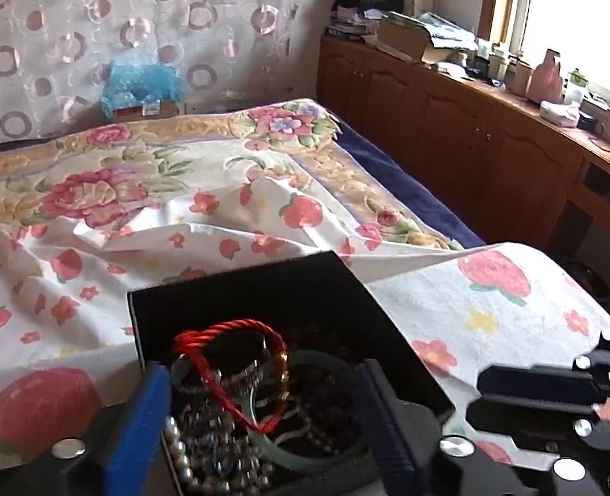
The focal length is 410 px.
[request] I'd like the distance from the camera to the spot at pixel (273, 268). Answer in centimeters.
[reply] Around 23.4cm.
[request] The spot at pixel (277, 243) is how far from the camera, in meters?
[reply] Around 0.671m.
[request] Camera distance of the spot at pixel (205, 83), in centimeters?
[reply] Around 186.0cm.
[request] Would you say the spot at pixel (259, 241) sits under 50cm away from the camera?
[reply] No.
